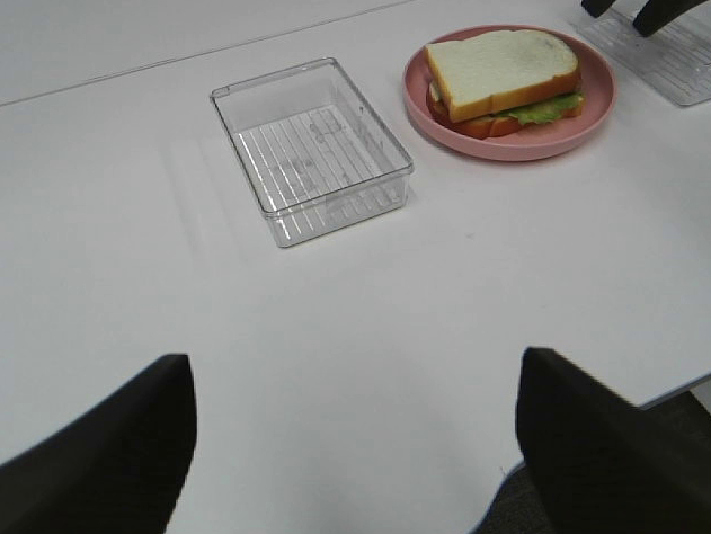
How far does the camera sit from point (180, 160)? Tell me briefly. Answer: The depth of point (180, 160) is 549 millimetres.
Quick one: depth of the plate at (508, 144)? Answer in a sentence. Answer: From where the picture was taken, the plate at (508, 144) is about 500 millimetres away.
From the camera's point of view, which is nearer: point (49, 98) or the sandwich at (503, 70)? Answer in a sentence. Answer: Between the sandwich at (503, 70) and point (49, 98), the nearer to the camera turns out to be the sandwich at (503, 70).
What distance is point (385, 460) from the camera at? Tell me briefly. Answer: The scene depth at point (385, 460) is 357 millimetres.
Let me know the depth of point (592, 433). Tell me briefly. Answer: Along the camera's viewing axis, point (592, 433) is 90 millimetres out.
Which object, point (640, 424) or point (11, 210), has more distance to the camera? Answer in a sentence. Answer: Of point (640, 424) and point (11, 210), the one farther from the camera is point (11, 210).
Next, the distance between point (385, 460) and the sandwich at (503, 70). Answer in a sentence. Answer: A straight line from point (385, 460) to the sandwich at (503, 70) would be 371 millimetres long.
